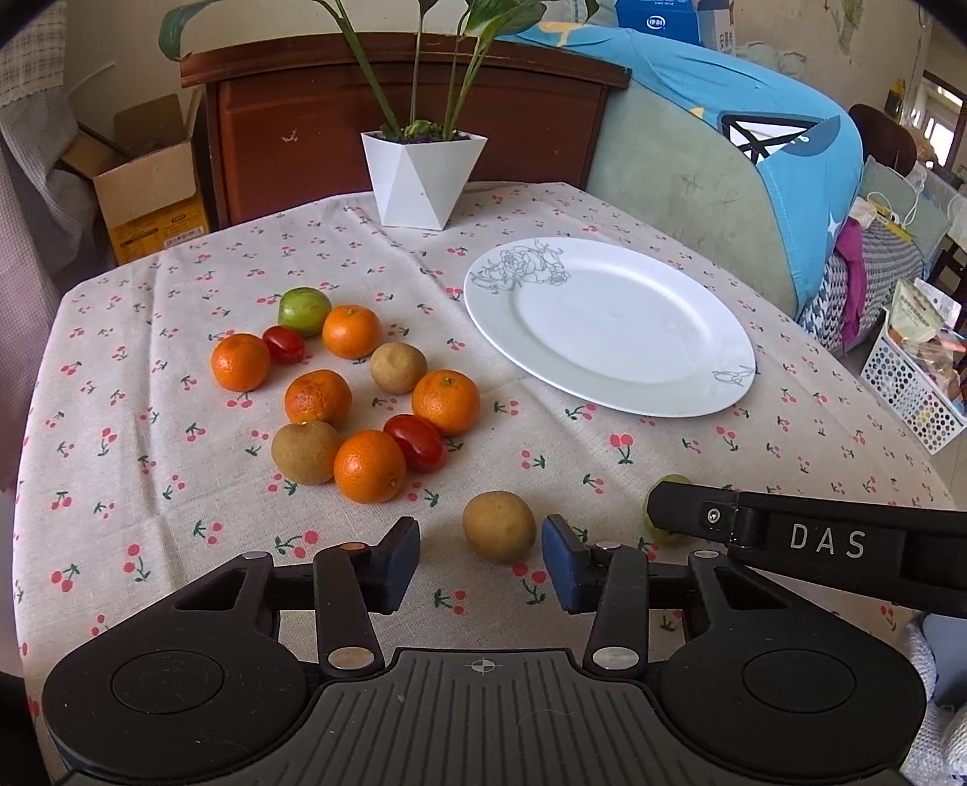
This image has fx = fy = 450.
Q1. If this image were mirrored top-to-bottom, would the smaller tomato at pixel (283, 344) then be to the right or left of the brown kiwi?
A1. left

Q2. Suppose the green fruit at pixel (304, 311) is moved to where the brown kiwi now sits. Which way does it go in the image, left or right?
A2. right

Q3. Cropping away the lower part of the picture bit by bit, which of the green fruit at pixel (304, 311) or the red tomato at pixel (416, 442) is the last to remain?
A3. the green fruit

